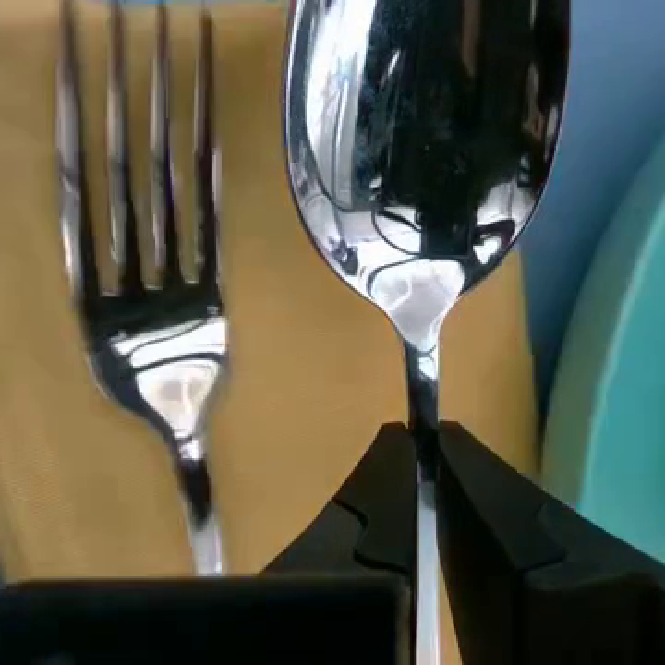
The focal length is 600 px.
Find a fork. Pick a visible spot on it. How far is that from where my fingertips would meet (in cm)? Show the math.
Where the fingertips would meet: pixel (415, 444), depth ≈ 11.0 cm
Fork: pixel (156, 329), depth ≈ 10.7 cm
Forward = object depth - fingertip depth = 10.7 - 11.0 = -0.3 cm
Right of the fingertips ≈ -4.6 cm
Down from the fingertips ≈ -2.1 cm
Straight-line distance = sqrt(forward^2 + right^2 + down^2) = sqrt((-0.3)^2 + (-4.6)^2 + (-2.1)^2) = 5.1 cm
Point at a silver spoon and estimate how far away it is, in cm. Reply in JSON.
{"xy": [425, 80], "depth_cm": 8.8}
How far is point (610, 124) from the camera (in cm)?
15.2
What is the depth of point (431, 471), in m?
0.092
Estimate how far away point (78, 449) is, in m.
0.103
